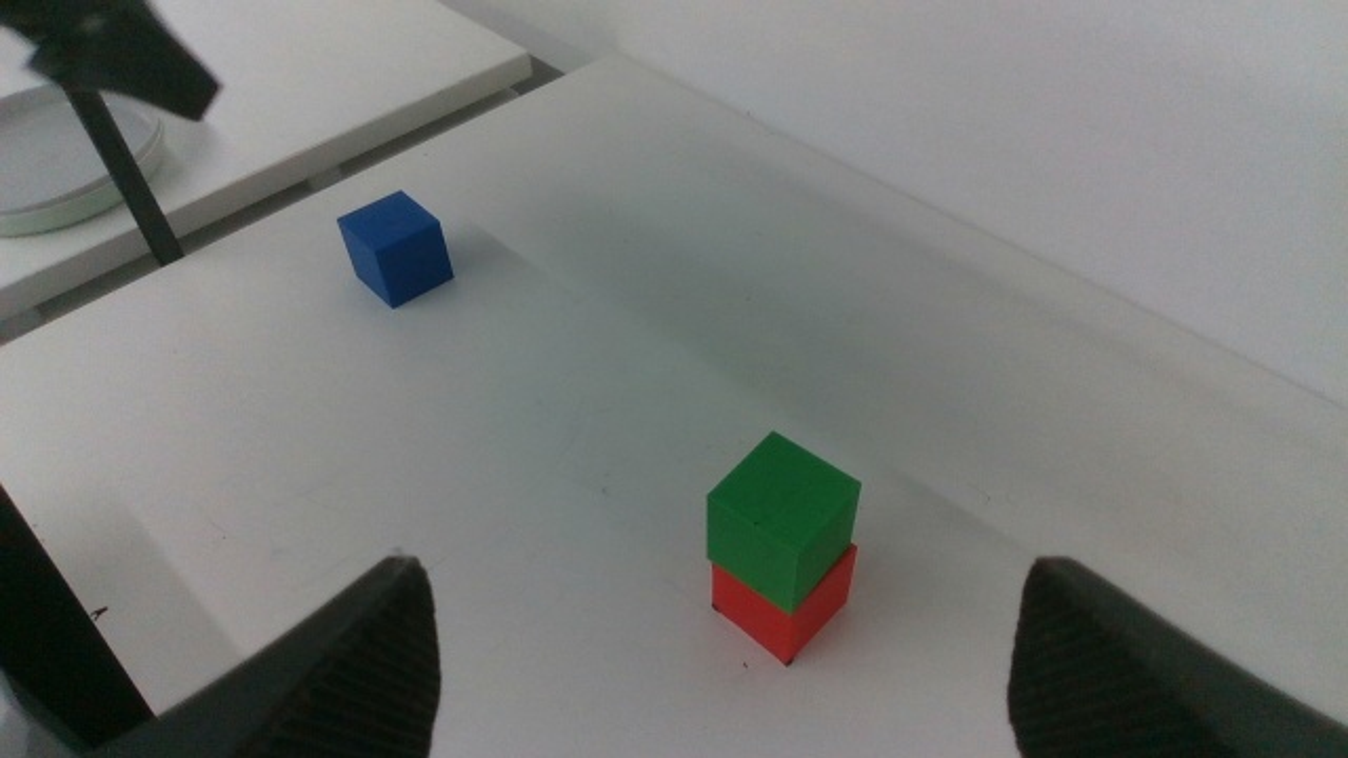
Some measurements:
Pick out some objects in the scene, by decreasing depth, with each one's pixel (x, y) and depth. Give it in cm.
white round plate: [53, 175]; 75.6 cm
blue cube: [392, 243]; 62.3 cm
red cube: [776, 630]; 45.6 cm
green cube: [780, 521]; 40.7 cm

